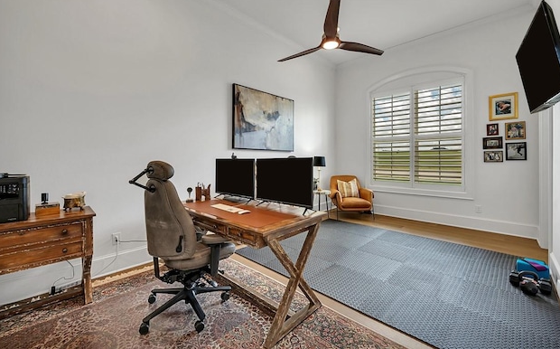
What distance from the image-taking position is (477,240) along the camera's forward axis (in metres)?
3.78

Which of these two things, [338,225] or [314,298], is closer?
[314,298]

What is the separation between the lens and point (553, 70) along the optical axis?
177 cm

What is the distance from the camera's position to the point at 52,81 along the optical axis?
2.31 m

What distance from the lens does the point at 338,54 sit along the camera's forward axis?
5485 millimetres

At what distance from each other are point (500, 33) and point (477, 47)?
320 mm

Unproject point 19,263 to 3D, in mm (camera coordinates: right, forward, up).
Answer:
(-1914, 1794, -653)

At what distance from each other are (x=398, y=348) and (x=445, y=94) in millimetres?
4590

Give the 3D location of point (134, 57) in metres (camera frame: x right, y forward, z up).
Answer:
(-1.66, 2.79, 1.33)

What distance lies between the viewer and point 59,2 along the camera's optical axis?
91.4 inches

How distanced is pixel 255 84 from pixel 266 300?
3325mm

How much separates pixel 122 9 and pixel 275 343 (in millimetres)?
3547

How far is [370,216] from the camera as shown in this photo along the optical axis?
17.5 feet

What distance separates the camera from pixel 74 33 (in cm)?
241

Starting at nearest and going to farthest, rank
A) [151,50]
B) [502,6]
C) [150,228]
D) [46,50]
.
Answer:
[150,228] → [46,50] → [151,50] → [502,6]

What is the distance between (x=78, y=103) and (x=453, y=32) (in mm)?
5773

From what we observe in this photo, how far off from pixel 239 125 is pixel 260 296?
2576 mm

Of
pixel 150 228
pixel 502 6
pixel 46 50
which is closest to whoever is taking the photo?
pixel 150 228

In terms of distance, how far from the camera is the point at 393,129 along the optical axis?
5299 mm

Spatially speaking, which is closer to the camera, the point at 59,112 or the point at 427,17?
the point at 59,112

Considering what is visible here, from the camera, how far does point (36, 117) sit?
2234 millimetres

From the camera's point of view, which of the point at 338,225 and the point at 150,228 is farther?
the point at 338,225

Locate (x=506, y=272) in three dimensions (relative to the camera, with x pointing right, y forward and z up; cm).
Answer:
(244, 271, -106)
